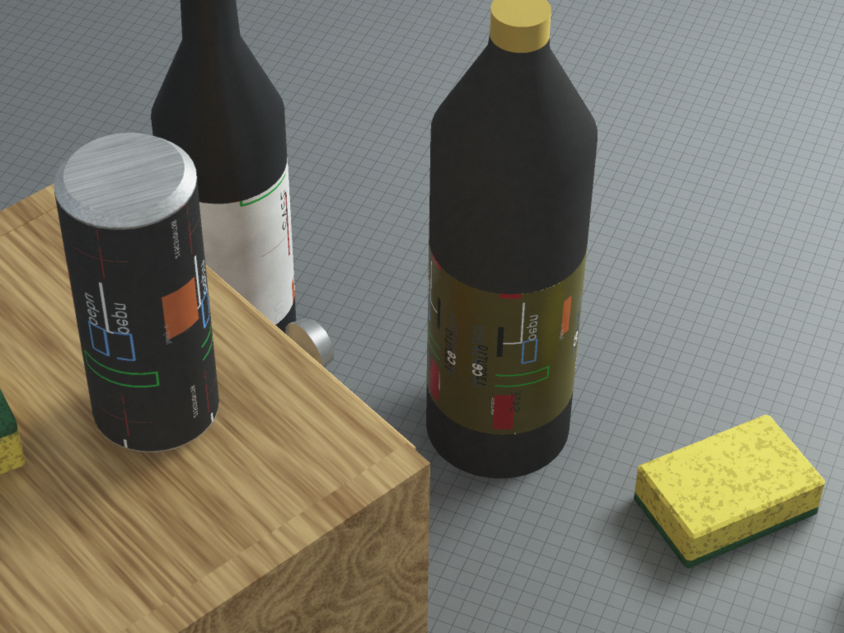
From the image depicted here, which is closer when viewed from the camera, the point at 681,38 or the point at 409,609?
the point at 409,609

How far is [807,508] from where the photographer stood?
3.618ft

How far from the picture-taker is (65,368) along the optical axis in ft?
2.684

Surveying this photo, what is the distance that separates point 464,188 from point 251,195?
0.156m

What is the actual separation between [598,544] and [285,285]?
0.806 feet

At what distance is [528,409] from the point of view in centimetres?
109.0

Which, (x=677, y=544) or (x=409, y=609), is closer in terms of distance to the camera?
(x=409, y=609)

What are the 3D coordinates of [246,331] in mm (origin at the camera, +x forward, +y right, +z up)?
(834, -77, -7)

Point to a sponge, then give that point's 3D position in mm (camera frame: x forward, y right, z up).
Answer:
(728, 490), at (1086, 176, -100)

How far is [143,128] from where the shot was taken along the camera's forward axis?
1.355 metres

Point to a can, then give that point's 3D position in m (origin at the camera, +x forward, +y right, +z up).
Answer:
(139, 289), at (0.713, -0.106, 0.010)

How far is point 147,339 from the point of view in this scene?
2.402 ft

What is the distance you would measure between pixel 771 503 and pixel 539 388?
0.148 metres

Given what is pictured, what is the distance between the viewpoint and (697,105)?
1.380m

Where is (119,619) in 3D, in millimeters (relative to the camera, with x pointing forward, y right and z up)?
(726, -116, -116)

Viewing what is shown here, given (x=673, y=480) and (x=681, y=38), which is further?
(x=681, y=38)

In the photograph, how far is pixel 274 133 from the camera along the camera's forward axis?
1065 millimetres

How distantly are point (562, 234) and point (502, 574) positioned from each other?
20.9cm

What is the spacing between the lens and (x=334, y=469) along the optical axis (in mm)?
779
